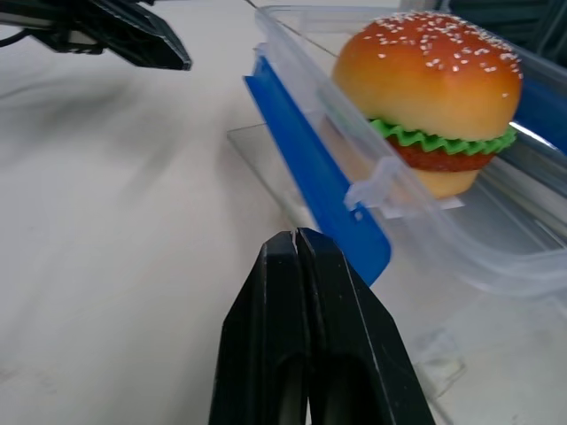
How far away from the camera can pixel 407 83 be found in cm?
16.6

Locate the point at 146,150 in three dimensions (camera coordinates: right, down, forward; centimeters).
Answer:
(-9.7, -4.4, 25.6)

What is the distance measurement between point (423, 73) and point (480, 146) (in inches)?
1.97

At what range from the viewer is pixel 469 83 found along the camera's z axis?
0.532 feet

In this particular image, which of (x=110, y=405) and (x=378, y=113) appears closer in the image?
(x=110, y=405)

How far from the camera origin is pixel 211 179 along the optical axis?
23.7 cm

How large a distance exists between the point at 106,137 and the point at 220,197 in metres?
0.111

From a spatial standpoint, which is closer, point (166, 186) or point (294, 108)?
point (294, 108)

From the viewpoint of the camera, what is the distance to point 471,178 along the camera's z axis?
0.664 ft

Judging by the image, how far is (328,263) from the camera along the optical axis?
73mm

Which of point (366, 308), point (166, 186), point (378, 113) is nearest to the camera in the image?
point (366, 308)

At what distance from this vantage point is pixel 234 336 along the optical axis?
0.061 m

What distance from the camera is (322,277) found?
68 mm

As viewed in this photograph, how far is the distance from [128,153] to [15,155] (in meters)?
0.076

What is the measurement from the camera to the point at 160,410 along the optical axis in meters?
0.136

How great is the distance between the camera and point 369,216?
12.1cm

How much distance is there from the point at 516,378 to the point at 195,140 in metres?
0.240

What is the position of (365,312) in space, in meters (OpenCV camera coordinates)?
(0.016, 0.018, 0.064)

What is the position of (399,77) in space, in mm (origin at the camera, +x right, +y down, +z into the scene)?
(58, -64, 167)

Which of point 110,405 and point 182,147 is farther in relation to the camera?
point 182,147

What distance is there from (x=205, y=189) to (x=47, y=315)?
4.39 inches

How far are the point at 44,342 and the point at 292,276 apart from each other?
5.68 inches

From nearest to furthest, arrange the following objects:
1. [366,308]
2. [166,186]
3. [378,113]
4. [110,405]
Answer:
[366,308]
[110,405]
[378,113]
[166,186]
